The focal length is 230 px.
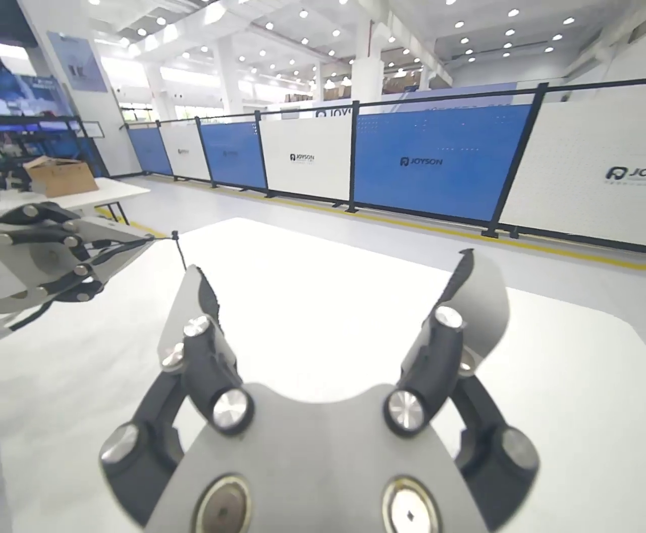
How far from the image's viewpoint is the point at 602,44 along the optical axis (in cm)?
339.8

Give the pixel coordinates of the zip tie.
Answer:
[177, 247]

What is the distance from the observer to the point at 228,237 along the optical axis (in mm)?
581

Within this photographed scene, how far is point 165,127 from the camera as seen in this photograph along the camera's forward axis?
11.452ft

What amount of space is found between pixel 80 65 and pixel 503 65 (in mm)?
7197

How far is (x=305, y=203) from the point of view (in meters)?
2.65

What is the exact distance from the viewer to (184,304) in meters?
0.09

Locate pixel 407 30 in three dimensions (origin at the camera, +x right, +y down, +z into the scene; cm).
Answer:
(106.2, -346.7, 355.2)

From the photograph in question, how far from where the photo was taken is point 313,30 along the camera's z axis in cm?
391.2

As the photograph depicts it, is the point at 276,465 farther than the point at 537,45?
No

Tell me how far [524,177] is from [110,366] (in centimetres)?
212.9

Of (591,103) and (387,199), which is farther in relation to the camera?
(387,199)

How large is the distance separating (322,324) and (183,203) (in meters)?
3.06

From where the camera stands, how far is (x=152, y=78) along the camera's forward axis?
4.03 meters

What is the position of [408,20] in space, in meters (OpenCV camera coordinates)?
(1.055, -3.540, 3.475)

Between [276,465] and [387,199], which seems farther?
[387,199]

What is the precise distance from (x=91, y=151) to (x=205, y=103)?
7.133 feet

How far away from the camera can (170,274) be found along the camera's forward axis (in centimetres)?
45.5
